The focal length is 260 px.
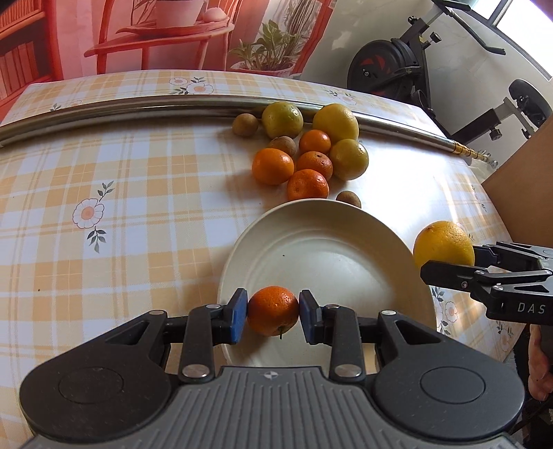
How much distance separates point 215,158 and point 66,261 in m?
0.172

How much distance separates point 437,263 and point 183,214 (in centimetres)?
20.8

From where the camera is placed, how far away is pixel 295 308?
0.449 ft

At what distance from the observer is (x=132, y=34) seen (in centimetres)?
41.6

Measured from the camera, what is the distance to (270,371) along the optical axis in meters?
0.060

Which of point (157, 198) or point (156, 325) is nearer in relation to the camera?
point (156, 325)

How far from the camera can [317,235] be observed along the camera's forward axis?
227 millimetres

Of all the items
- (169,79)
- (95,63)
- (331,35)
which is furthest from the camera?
(331,35)

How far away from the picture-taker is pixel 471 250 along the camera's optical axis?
16.7cm

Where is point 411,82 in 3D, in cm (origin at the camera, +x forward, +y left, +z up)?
(90.1, -64.0, 69.2)

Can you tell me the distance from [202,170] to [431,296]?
24.7 centimetres

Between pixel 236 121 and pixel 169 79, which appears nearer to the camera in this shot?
pixel 236 121

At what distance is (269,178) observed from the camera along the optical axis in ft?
0.766

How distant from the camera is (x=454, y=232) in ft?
0.565

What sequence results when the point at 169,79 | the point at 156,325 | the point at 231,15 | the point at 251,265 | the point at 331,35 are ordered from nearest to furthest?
the point at 156,325
the point at 251,265
the point at 169,79
the point at 231,15
the point at 331,35

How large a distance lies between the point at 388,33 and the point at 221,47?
3.759 feet

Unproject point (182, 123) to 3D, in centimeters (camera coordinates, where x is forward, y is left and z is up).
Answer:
(26.2, 10.0, 12.5)

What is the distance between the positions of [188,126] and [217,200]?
0.108 meters

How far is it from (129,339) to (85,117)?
10.35 inches

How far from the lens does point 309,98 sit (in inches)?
14.67

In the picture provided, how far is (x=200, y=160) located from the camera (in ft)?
0.798

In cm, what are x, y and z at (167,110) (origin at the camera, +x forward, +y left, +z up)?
(24.4, 11.4, 13.5)

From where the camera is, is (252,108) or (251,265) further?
(252,108)
